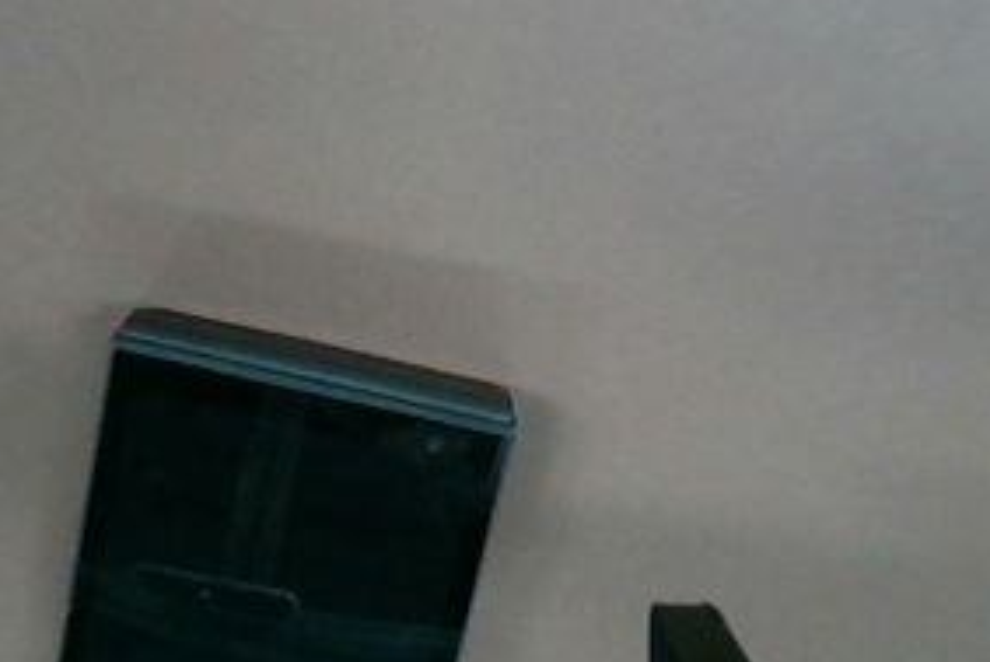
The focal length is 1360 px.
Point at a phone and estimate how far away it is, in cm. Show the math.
Position in the image: (285, 562)
Edges: (84, 520), (468, 614)
Apparent span = sqrt((468 - 84)**2 + (614 - 520)**2) = 395 px
Real span ~ 6.9 cm
Depth = focal length * real span / apparent span = 1360 * 6.9 / 395 = 23.8 cm
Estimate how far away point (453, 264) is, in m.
0.242
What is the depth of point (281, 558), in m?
0.239
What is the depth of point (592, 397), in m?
0.243
